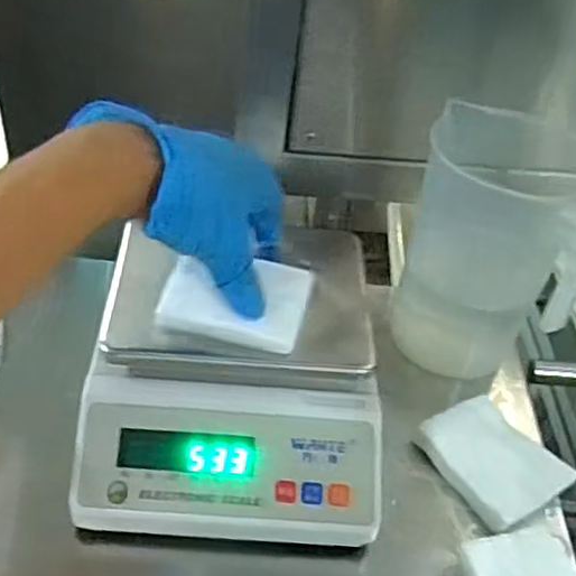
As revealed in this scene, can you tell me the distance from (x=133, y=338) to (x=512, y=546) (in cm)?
27.3

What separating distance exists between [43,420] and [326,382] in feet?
0.75

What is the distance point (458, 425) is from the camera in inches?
20.97

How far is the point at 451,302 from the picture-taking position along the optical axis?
560 mm

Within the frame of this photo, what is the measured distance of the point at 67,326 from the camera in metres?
0.59

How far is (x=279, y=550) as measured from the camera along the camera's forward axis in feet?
1.56

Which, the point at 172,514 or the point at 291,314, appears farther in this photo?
the point at 291,314

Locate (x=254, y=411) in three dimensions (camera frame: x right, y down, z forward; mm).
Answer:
(-21, 79, 474)

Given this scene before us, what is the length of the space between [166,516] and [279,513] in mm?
69

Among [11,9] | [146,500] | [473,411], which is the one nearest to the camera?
[146,500]

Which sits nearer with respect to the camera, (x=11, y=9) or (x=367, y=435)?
(x=367, y=435)

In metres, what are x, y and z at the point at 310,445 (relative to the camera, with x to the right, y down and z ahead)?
(0.014, 0.098, 0.463)

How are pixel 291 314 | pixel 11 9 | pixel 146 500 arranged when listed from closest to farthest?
pixel 146 500, pixel 291 314, pixel 11 9

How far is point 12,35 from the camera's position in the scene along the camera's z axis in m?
1.61

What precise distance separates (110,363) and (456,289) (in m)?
0.25

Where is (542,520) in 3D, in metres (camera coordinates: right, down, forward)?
(0.167, 0.153, 0.494)

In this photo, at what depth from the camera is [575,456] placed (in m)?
0.66

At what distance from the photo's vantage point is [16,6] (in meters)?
1.60

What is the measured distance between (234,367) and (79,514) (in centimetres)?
13.4

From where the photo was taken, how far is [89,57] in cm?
168.5

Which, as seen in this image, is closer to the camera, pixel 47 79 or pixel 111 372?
pixel 111 372

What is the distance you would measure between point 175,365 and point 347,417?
11.6cm

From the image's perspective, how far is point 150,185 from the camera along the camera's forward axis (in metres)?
0.38
